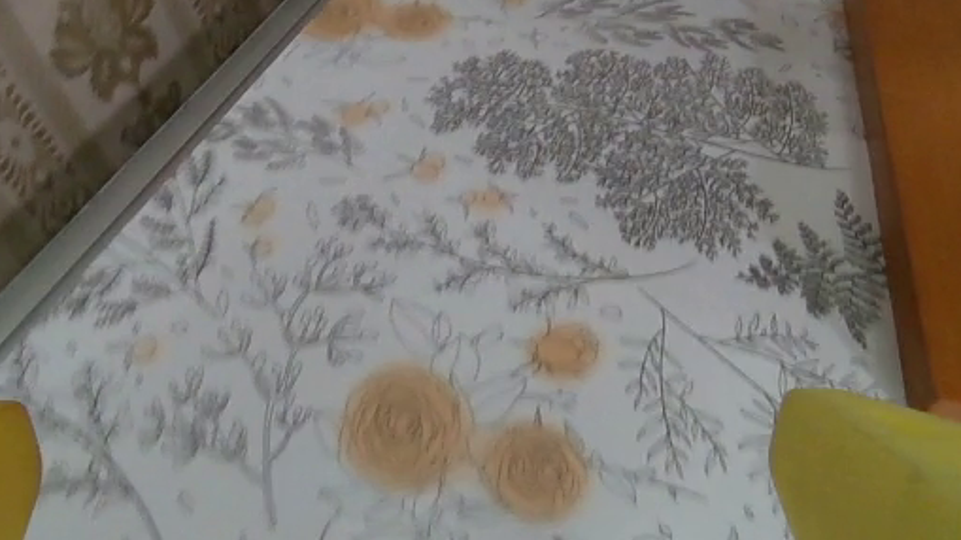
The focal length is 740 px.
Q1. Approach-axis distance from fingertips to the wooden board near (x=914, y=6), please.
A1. About 8.6 in

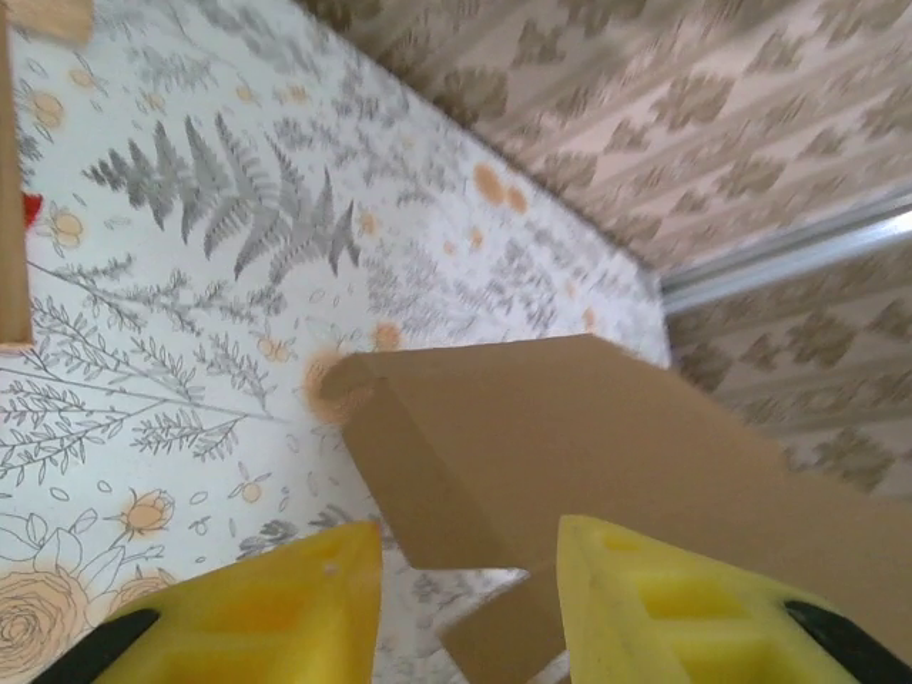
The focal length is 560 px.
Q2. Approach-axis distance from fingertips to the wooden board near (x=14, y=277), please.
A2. About 5.2 in

